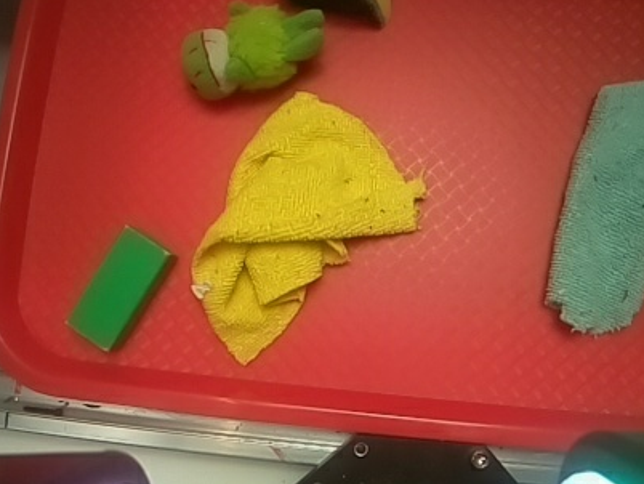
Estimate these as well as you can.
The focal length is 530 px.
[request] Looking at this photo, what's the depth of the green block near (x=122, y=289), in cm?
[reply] The depth is 27.9cm.
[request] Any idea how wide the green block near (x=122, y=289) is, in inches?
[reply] Around 1.3in, I'd say.
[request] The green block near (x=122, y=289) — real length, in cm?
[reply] Roughly 6.3cm.
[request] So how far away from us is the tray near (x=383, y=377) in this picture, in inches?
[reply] 11.2in or so.
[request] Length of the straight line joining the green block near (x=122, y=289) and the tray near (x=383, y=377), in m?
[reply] Somewhere around 0.147m.
